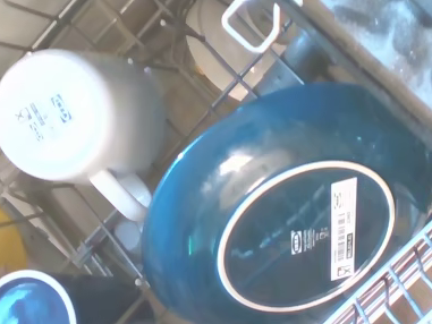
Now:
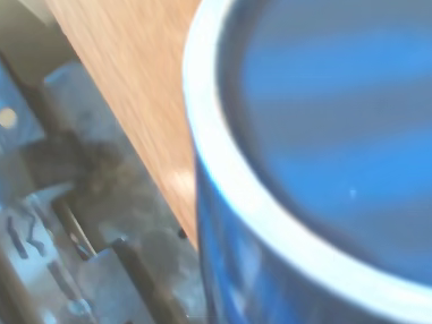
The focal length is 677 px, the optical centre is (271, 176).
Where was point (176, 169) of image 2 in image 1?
out of view
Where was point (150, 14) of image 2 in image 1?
out of view
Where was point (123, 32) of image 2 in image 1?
out of view
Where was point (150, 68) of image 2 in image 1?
out of view
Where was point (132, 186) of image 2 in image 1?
out of view
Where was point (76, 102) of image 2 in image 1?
out of view
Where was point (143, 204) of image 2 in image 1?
out of view
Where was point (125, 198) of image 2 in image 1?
out of view
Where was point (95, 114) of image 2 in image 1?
out of view
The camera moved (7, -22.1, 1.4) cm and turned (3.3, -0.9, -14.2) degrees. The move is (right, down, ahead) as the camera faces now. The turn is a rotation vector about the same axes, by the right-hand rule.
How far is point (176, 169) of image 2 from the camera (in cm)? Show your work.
Match in image 1: out of view, so can't triangulate
Estimated depth ~ 21.5 cm
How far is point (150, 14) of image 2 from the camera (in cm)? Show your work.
Match in image 1: out of view, so can't triangulate
Estimated depth ~ 22.0 cm
